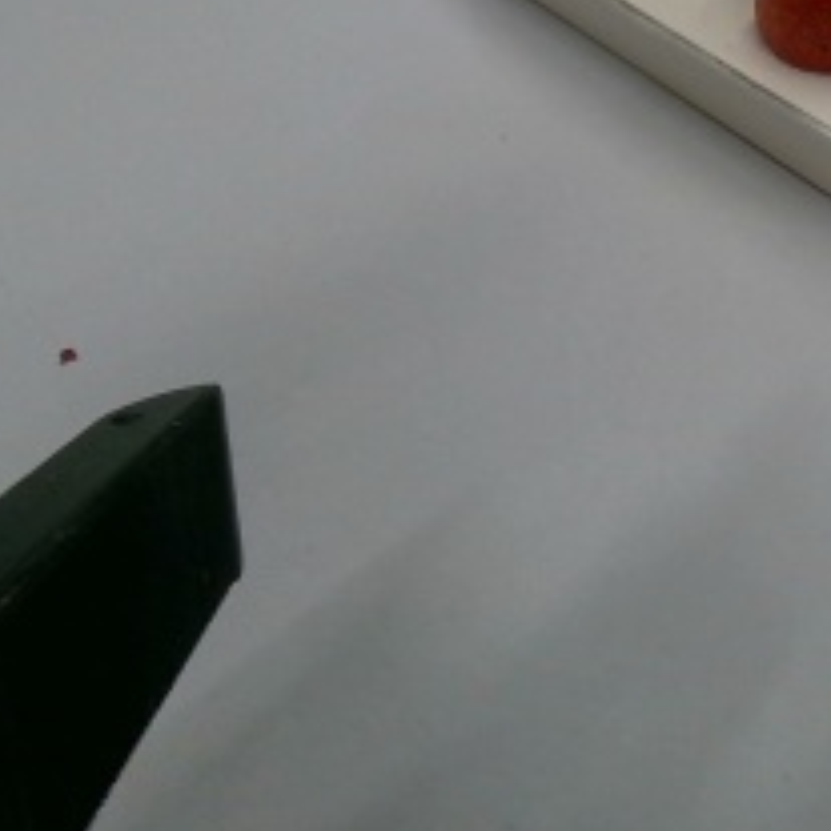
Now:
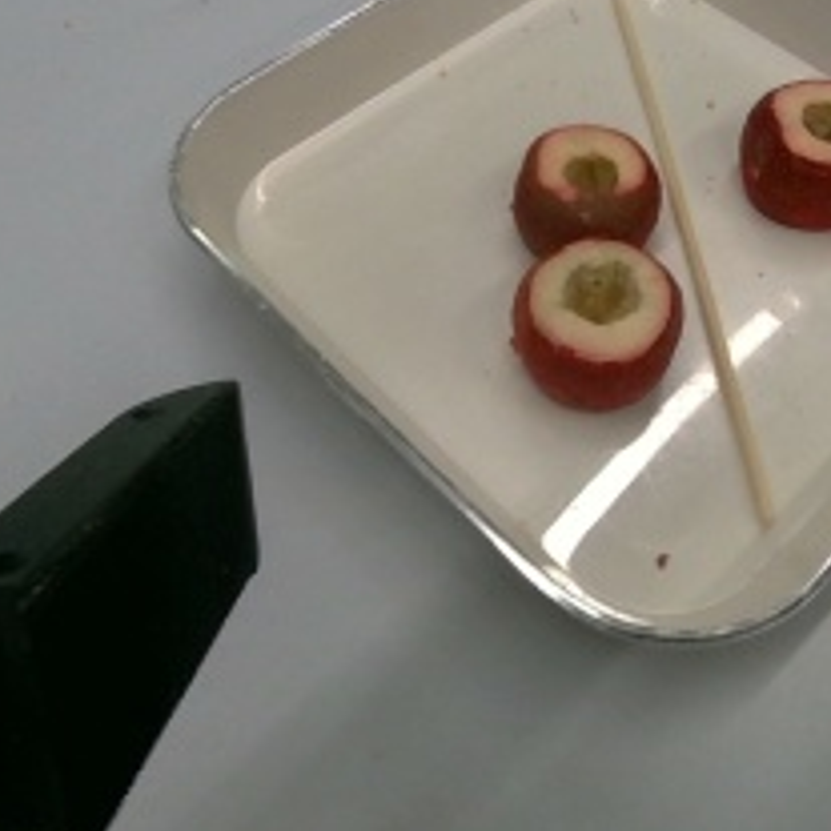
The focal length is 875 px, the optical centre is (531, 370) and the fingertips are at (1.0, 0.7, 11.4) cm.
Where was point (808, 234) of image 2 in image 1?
out of view
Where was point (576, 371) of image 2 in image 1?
[828, 10]
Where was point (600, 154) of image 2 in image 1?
out of view
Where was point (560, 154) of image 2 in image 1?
out of view
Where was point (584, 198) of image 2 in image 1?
out of view
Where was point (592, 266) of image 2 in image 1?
out of view
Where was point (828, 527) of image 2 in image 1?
out of view
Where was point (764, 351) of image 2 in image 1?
out of view
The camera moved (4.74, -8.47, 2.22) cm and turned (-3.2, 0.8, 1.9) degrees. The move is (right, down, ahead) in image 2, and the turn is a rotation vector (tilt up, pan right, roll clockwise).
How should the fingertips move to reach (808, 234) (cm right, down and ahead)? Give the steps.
Same point in image 1: out of view, so can't triangulate
Estimated depth ≈ 18.6 cm
Right of the camera = (x - centre x) × depth / focal length = (808 - 531) × 18.6 / 875 = 5.9 cm
Down from the camera = (y - centre y) × depth / focal length = (234 - 370) × 18.6 / 875 = -2.9 cm
Offset = (right, down, depth) - fingertips = (5.9, -2.9, 18.6) - (1.0, 0.7, 11.4) = (4.9, -3.6, 7.2) cm
Would the fingertips close on that exact spot? no
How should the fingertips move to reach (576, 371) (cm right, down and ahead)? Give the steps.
Same point in image 1: (828, 10)
Lens distortion: small
Corrected for the turn = (828, 10) rotated by (3.2, -0.8, -1.9) degrees = (809, -56)
Parallax in y = -56 - 371 = -427 px
Pixels from centre = -56 - 370 = -426 px
Depth = (focal length × move down - pixels from centre × move ahead) / parallax = (875 × (-8.47) - (-426) × 2.22) / (-427) = (-7411.25 - (-945.72)) / (-427) = -6465.53 / (-427) = 15.1 cm
Right of the camera = (x - centre x) × depth / focal length = (576 - 531) × 15.1 / 875 = 0.8 cm
Down from the camera = (y - centre y) × depth / focal length = (371 - 370) × 15.1 / 875 = 0.0 cm
Offset = (right, down, depth) - fingertips = (0.8, 0.0, 15.1) - (1.0, 0.7, 11.4) = (-0.2, -0.7, 3.7) cm
Would the fingertips close on that exact spot? no
